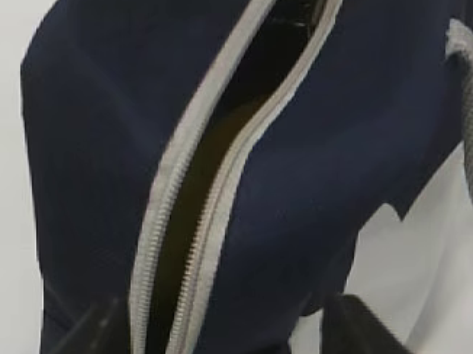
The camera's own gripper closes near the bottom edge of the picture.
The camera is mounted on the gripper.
Prompt: Are you pointing at the lunch bag @ [346, 121] closely enough that the miss is under 50mm?
Response: yes

Prompt: Does the TCP fall short of the lunch bag @ [346, 121] after 60mm along its heading?
Response: yes

